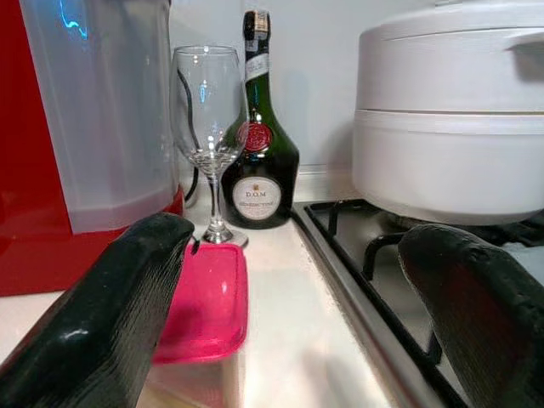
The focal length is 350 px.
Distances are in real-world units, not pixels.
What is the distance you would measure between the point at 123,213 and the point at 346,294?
0.618ft

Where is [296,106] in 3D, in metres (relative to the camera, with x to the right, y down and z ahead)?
(0.034, -0.130, 0.476)

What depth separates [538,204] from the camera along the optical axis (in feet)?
0.928

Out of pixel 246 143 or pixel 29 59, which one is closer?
pixel 29 59

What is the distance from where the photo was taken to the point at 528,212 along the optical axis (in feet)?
0.925

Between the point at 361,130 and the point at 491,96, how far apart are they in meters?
0.113

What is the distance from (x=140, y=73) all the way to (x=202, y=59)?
0.193 feet

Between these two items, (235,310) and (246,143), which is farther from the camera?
(246,143)

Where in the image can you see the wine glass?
[206,127]

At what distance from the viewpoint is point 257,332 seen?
0.752 ft

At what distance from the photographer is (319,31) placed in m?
0.454

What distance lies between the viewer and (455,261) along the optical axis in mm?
77

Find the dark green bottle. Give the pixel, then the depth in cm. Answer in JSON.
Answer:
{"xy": [259, 162], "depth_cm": 38.0}

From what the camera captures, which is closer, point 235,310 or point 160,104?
point 235,310

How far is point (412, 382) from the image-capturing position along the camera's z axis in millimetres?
172

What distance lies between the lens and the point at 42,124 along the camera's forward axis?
24.2 cm

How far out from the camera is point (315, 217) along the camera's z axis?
1.337ft

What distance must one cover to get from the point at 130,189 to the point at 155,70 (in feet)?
0.334

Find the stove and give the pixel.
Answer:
(357,246)

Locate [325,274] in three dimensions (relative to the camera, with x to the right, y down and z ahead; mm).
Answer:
(48, 65, 302)
